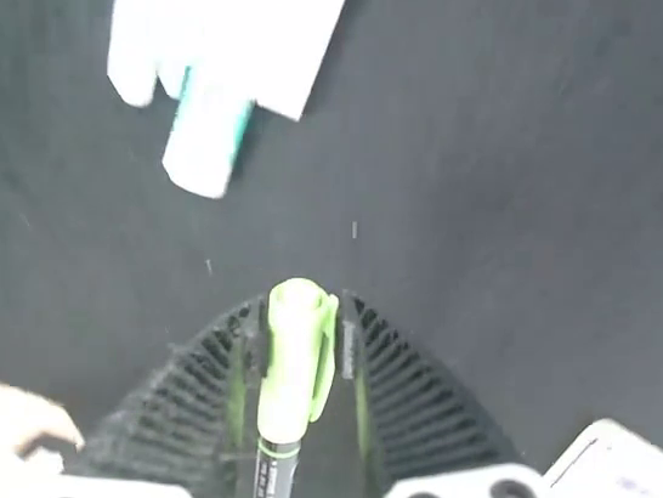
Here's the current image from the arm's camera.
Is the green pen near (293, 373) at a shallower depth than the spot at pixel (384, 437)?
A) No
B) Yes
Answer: A
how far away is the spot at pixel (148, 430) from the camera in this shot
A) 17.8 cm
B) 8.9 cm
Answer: B
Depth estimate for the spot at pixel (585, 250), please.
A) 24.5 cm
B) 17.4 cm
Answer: A
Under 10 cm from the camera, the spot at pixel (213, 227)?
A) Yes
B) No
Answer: B
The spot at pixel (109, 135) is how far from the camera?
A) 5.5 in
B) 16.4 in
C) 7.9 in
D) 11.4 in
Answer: C
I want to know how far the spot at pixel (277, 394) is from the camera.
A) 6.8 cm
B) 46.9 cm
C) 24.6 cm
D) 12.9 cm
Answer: D
